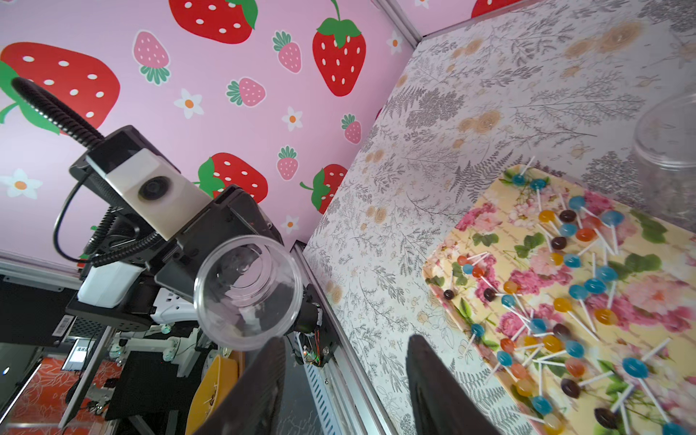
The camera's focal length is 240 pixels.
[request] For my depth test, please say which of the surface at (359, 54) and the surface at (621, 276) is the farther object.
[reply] The surface at (359, 54)
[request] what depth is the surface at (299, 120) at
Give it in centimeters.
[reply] Around 73.2cm
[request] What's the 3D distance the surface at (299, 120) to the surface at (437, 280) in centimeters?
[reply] Around 57.0cm
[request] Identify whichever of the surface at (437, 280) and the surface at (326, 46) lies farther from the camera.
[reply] The surface at (326, 46)
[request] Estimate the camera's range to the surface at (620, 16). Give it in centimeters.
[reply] Around 33.8cm
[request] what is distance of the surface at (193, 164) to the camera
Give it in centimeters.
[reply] Around 65.4cm
